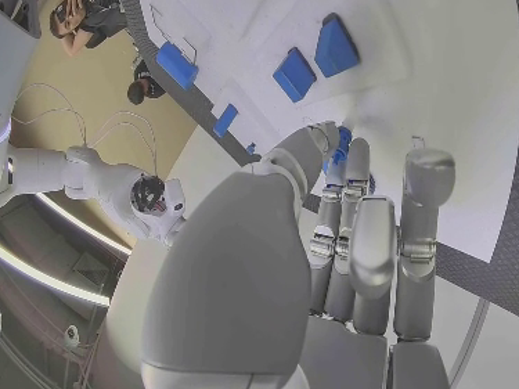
> Depth estimate for the blue block at pixel (295, 76), please. In centimeters, please. Round it.
10 cm
> What's the minimum gripper opening that fits around the blue block at pixel (295, 76) (centimeters)? Round it.
2 cm
